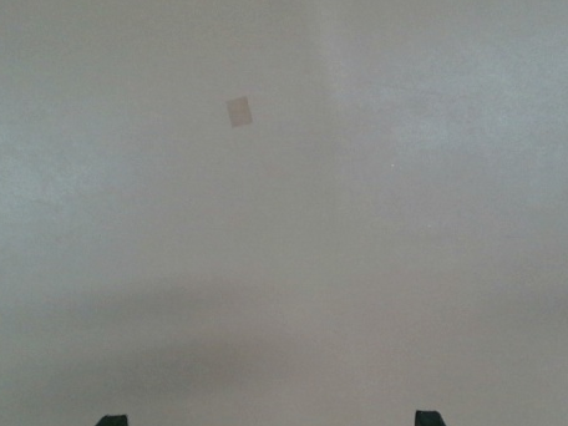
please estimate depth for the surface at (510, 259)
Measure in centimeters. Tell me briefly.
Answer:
The distance between the lens and the surface at (510, 259) is 52.6cm.
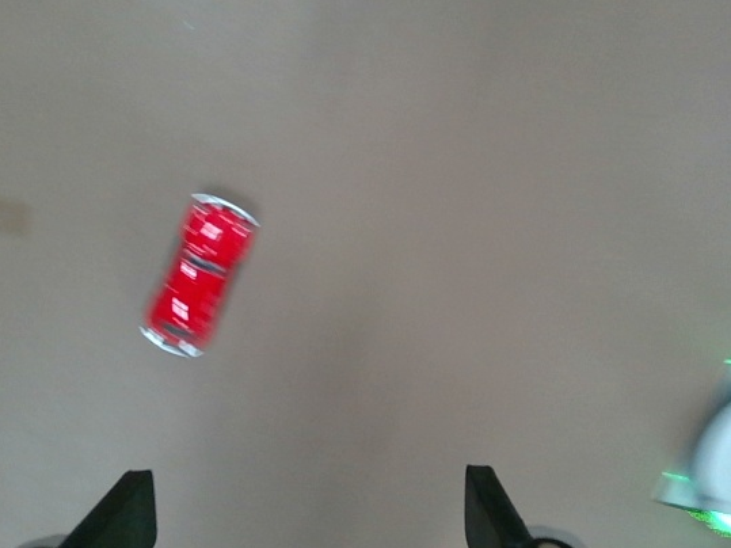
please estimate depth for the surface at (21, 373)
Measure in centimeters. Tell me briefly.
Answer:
The distance between the lens and the surface at (21, 373) is 36.6cm.
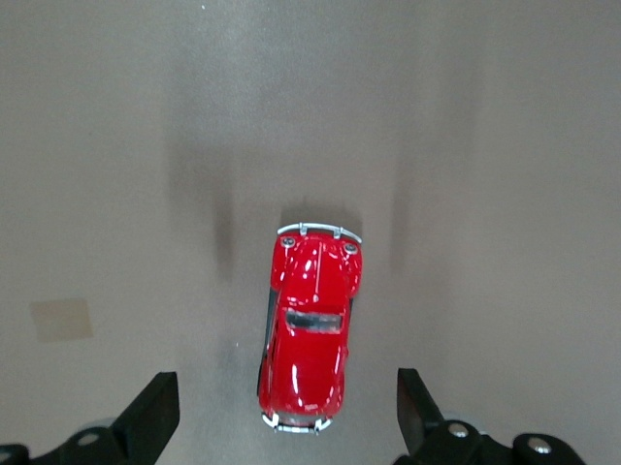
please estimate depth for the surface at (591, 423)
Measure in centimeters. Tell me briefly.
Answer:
The distance between the lens and the surface at (591, 423) is 22.8cm.
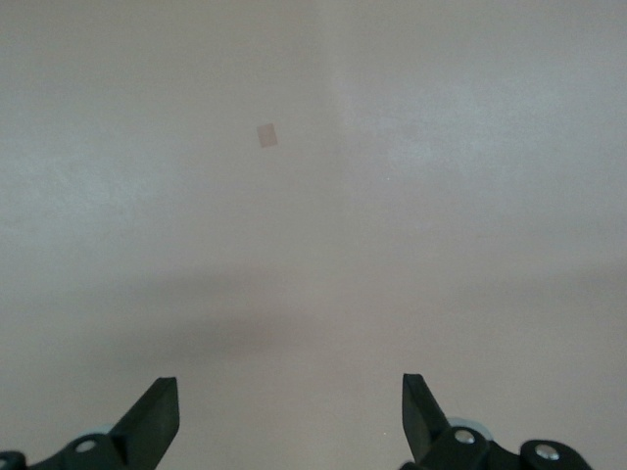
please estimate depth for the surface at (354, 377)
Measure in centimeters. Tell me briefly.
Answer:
The distance between the lens and the surface at (354, 377) is 56.3cm.
